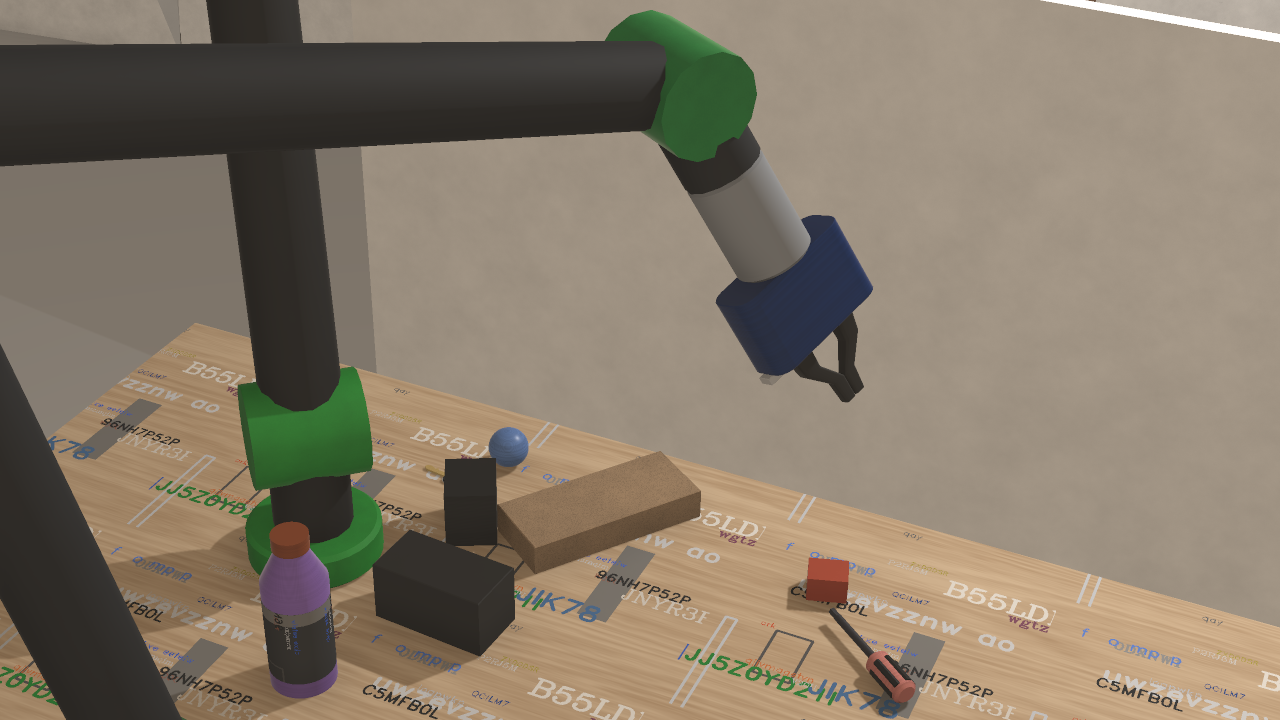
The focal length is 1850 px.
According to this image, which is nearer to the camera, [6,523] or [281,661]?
[6,523]

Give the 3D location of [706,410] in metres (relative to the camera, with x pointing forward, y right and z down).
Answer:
(2.180, 0.078, 0.059)

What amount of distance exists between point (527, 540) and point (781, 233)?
1.483 feet

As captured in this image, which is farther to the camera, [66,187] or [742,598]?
[66,187]

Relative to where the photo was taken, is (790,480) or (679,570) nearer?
(679,570)

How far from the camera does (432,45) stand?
1.094m

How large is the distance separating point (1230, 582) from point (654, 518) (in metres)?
0.712

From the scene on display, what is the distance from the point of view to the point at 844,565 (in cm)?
159.6

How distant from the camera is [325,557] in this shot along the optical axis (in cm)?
157.5

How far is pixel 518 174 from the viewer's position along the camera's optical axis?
2126 mm

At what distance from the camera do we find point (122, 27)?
4751 mm

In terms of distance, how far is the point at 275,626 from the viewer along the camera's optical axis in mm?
1443

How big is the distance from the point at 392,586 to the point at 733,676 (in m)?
0.291

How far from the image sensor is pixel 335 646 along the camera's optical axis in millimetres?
1490

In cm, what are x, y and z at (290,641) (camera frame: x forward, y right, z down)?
(144.7, -27.3, 22.0)

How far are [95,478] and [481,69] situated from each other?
797 millimetres

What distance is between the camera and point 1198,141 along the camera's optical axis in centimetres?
176.5
